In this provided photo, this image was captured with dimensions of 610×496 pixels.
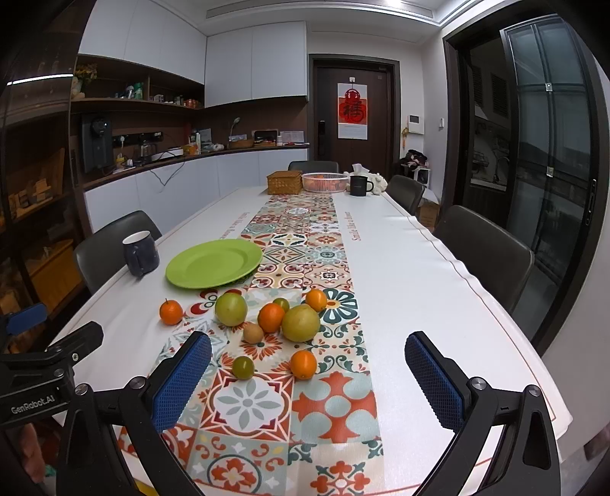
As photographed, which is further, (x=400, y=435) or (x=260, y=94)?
(x=260, y=94)

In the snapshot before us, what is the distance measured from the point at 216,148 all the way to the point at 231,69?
0.860 meters

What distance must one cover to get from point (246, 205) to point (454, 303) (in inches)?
34.72

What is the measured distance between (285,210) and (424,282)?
602mm

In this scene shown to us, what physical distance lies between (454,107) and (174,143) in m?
2.618

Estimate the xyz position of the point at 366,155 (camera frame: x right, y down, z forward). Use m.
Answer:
(0.662, -1.218, 2.415)

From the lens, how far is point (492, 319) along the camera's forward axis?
1.047 ft

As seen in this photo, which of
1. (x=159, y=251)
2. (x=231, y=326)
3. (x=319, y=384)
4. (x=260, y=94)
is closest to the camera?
(x=319, y=384)

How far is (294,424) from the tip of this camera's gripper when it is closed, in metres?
0.149

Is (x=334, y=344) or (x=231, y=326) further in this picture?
(x=231, y=326)

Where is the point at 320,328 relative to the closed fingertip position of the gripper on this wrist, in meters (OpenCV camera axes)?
(0.016, 0.058, 0.202)

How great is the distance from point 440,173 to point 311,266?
6.563 feet

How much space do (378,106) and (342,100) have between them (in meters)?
0.401

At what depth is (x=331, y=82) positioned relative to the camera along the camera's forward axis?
2.038 m

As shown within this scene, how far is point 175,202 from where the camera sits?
56.07 inches

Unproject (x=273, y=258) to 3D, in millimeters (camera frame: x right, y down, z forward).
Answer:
(-78, -8, 524)

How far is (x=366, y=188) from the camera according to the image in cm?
109.2

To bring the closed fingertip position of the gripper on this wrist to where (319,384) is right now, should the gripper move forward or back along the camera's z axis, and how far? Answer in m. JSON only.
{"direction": "forward", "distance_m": 0.119}

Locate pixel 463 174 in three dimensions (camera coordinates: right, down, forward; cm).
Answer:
(137.7, -77.7, 164.9)

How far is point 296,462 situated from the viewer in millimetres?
162

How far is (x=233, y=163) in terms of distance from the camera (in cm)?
206.0

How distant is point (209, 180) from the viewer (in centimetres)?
191.2

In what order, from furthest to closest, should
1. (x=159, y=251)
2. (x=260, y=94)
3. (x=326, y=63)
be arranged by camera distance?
(x=326, y=63) > (x=260, y=94) > (x=159, y=251)

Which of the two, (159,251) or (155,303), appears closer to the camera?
(155,303)

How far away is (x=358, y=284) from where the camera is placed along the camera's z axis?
1.423 ft

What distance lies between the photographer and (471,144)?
148.9cm

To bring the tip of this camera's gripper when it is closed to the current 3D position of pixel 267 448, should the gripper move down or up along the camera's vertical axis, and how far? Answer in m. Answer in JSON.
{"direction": "down", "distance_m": 0.145}
